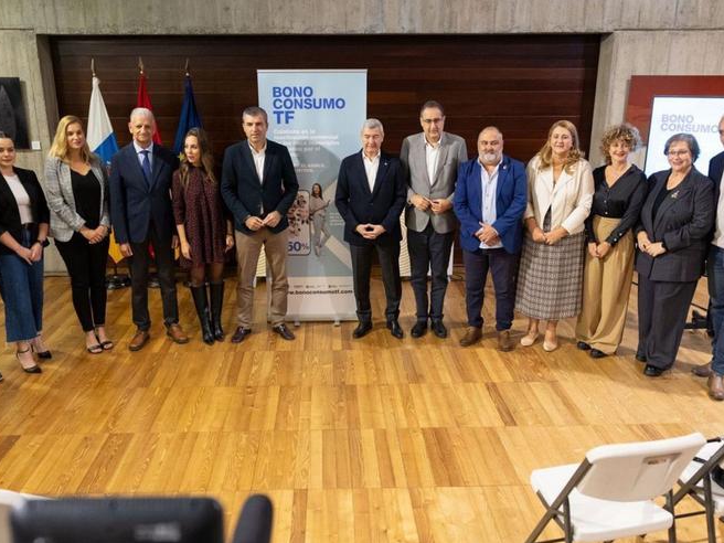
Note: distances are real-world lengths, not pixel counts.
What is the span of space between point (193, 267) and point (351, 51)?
3096 millimetres

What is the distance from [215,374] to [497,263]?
2232mm

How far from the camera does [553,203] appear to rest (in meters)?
4.49

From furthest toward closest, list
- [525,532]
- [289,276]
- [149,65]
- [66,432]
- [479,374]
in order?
[149,65], [289,276], [479,374], [66,432], [525,532]

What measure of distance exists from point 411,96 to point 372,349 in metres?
3.08

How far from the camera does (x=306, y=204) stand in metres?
5.05

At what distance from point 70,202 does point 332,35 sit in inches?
131

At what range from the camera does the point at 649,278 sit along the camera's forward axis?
167 inches

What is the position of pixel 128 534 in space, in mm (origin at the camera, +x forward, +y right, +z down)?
(717, -271, 305)

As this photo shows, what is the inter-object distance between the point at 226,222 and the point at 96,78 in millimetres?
2648

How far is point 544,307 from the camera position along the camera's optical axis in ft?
15.4

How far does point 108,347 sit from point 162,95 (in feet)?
9.80

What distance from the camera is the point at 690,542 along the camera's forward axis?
111 inches

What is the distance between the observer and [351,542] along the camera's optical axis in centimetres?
277

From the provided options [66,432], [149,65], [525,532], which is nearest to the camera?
[525,532]

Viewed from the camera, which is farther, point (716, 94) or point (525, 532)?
point (716, 94)

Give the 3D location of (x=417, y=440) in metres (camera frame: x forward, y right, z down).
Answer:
(3.59, 0.32, 0.97)

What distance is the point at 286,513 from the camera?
9.71ft

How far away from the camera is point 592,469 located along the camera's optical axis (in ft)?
6.84

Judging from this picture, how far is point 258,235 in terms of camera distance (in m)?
4.80

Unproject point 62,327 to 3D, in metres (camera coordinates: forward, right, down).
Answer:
(5.32, -2.59, 0.48)

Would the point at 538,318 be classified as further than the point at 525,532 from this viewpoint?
Yes

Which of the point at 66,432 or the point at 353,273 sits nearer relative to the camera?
the point at 66,432
